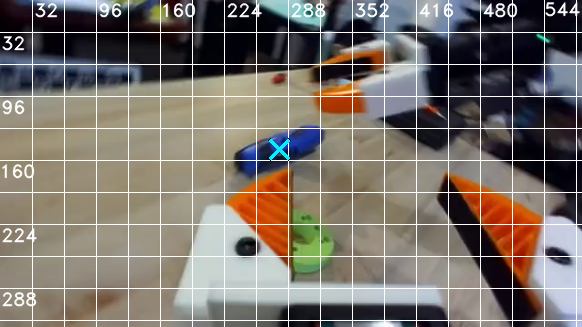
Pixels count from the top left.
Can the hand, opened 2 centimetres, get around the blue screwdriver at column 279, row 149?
nope
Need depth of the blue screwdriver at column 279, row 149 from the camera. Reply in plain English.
Roughly 51.2 centimetres from the viewpoint.
